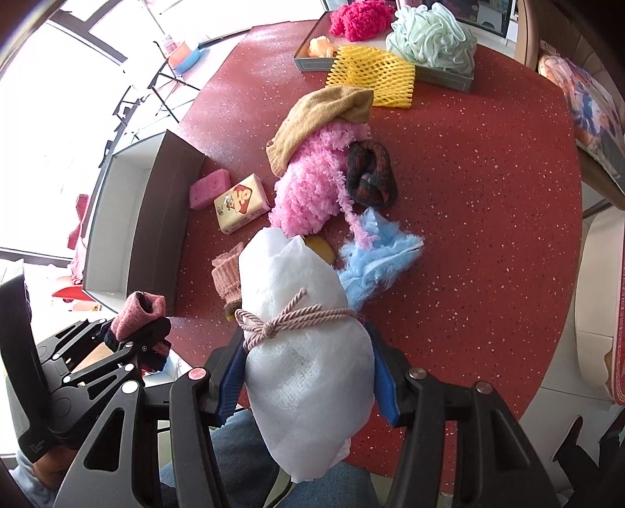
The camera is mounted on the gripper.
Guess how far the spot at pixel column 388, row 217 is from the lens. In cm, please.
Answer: 24.6 centimetres
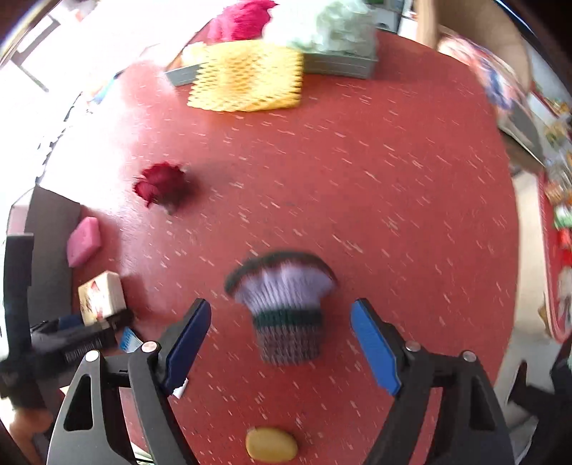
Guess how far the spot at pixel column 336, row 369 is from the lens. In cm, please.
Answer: 14.0 centimetres
